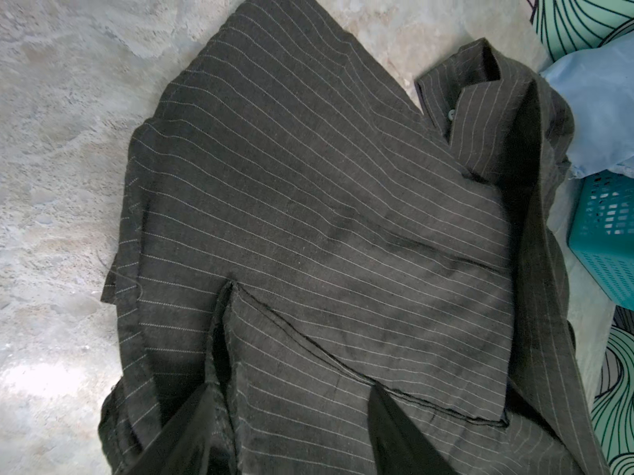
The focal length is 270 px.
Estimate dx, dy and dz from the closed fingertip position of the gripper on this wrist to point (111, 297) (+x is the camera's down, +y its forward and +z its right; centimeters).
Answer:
(-2.1, 5.0, -10.9)

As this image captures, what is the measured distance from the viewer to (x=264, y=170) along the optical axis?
0.204 m

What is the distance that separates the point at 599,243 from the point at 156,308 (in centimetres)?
62.5

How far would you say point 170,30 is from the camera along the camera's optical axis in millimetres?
168

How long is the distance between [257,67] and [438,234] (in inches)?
9.70

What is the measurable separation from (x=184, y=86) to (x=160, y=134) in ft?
0.122

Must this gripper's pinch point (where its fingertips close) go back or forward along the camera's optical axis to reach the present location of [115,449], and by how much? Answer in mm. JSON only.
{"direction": "forward", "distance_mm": 20}

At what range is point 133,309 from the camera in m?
0.143

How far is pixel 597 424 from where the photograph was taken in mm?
633

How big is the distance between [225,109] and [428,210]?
22.8cm

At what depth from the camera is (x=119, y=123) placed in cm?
15.5

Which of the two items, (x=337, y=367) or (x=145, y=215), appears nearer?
(x=145, y=215)

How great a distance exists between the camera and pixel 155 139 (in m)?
0.159

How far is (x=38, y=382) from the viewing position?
0.137m

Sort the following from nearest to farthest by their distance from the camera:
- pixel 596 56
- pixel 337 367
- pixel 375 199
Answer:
pixel 337 367, pixel 375 199, pixel 596 56

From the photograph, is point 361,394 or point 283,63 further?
point 361,394

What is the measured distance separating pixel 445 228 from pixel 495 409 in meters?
0.209

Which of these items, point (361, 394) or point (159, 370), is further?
point (361, 394)

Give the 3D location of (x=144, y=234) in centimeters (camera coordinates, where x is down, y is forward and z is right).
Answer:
(-0.2, 14.9, -10.3)

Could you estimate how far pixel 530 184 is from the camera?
34.3 cm

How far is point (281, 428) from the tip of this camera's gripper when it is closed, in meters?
0.158

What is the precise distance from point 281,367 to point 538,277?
288 mm

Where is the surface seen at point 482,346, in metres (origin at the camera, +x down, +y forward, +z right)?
(0.119, 0.328, 0.189)

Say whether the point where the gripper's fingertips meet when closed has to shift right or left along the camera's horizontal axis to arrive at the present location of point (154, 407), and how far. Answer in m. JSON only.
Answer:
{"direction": "left", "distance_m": 0.072}

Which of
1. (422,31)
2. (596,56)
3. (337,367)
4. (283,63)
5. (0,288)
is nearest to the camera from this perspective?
(0,288)

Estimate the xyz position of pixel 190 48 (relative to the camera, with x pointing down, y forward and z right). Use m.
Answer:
(-0.120, 0.176, -0.086)

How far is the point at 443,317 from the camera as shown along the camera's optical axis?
322mm
